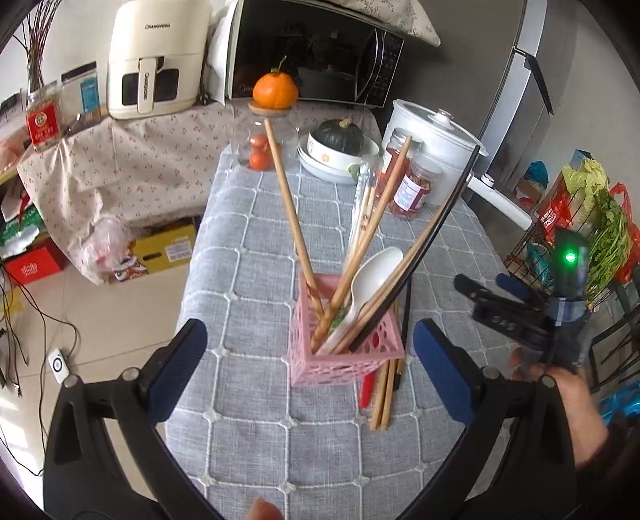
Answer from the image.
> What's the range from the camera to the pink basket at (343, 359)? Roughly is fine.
That's 0.15 m.
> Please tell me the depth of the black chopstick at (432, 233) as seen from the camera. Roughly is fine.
I'd say 0.16 m.
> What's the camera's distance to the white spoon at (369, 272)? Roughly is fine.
0.19 m, roughly.
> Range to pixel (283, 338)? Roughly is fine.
Looks like 0.25 m.
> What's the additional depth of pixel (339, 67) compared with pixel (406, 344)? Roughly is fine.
Pixel (339, 67) sits 0.19 m further back.
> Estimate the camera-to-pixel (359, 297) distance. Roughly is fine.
It's roughly 0.19 m from the lens.
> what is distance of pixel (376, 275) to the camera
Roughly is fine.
Approximately 0.19 m.
